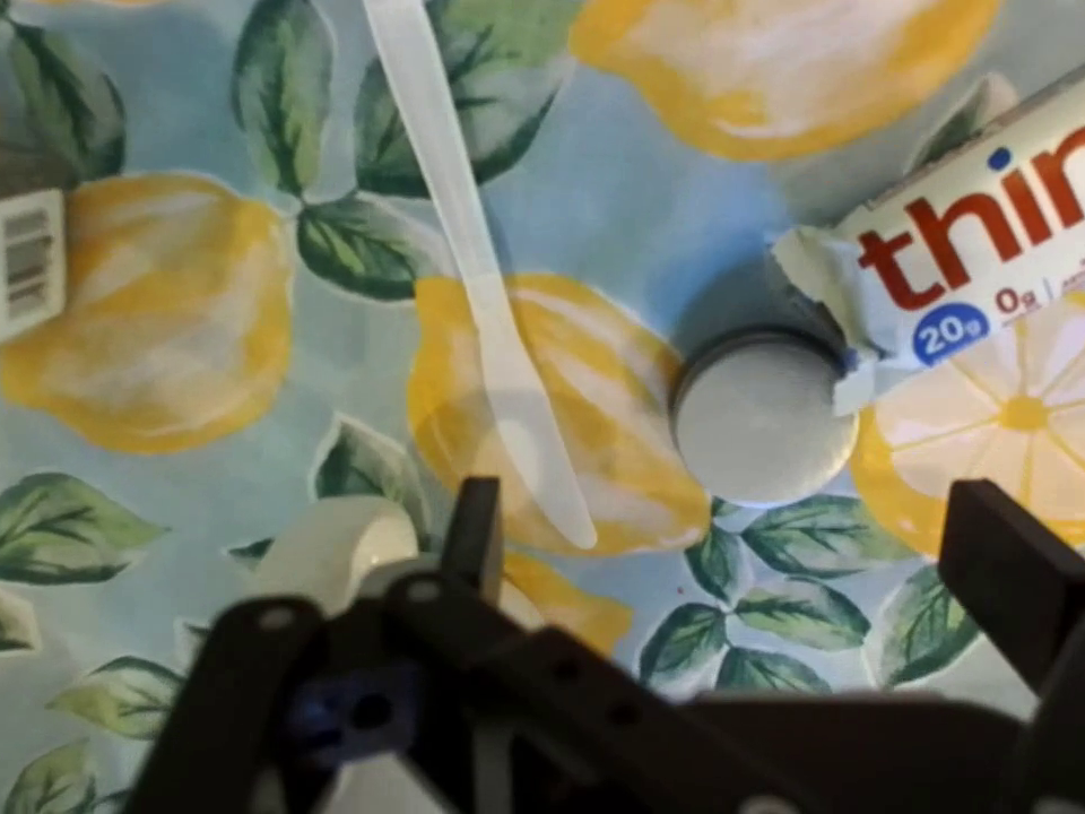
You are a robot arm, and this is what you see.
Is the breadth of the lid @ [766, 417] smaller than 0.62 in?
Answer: no
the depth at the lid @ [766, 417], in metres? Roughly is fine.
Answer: Depth: 0.20 m.
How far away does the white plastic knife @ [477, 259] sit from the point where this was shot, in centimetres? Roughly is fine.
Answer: Looks like 19 cm.
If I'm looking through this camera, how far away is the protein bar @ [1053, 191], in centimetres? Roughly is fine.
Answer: Somewhere near 16 cm.
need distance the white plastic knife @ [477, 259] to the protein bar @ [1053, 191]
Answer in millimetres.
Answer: Approximately 119 mm.
